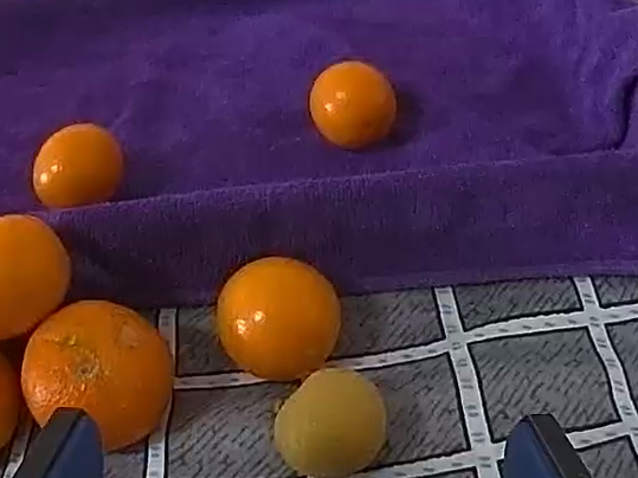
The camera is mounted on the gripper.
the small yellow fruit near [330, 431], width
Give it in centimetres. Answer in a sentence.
The breadth of the small yellow fruit near [330, 431] is about 2.8 cm.

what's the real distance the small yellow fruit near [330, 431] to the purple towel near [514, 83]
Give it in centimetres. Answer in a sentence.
The vector from the small yellow fruit near [330, 431] to the purple towel near [514, 83] has a length of 18.3 cm.

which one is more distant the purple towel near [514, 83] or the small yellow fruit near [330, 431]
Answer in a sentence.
When the purple towel near [514, 83] and the small yellow fruit near [330, 431] are compared by camera distance, the farther is the purple towel.

